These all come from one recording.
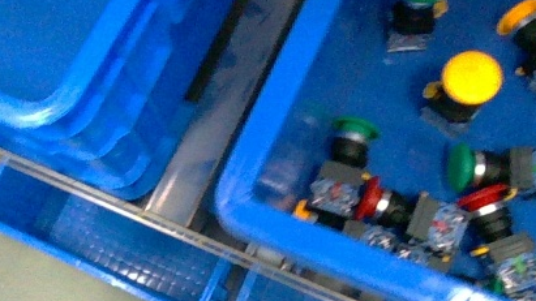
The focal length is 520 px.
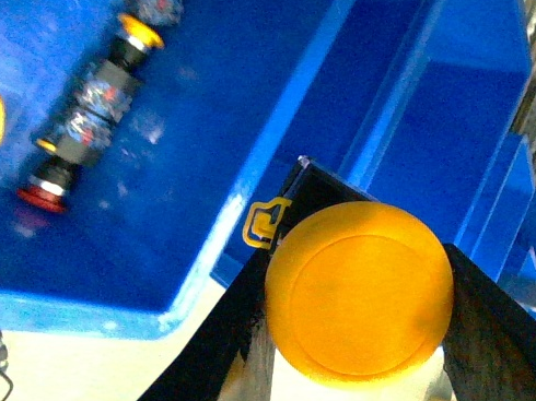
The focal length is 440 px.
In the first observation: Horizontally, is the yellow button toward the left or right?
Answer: Right
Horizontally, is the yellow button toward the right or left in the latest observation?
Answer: Right
